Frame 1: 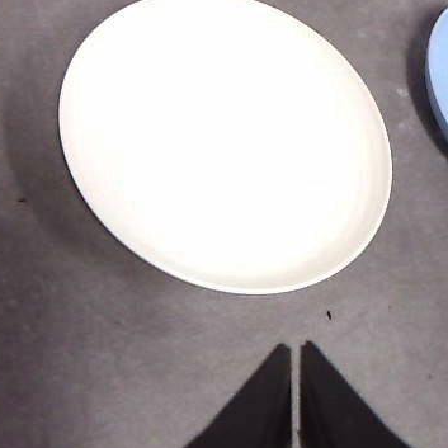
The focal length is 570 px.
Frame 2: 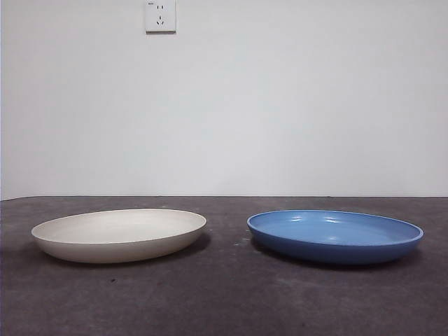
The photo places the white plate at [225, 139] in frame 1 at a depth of 368 mm.
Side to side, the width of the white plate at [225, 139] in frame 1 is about 202 mm.
